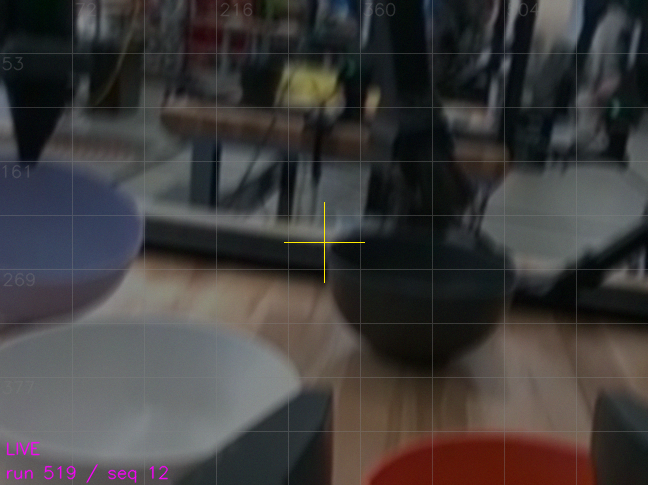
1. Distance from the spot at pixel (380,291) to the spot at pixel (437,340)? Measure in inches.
2.2 inches
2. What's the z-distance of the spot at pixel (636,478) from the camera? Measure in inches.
3.3 inches
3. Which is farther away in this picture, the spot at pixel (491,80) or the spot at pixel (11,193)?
the spot at pixel (491,80)
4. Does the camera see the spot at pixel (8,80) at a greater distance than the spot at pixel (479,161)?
no
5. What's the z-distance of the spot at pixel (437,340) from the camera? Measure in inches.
22.3 inches
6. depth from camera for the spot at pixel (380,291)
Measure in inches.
21.9 inches
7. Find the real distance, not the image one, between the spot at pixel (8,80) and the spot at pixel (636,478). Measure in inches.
22.9 inches
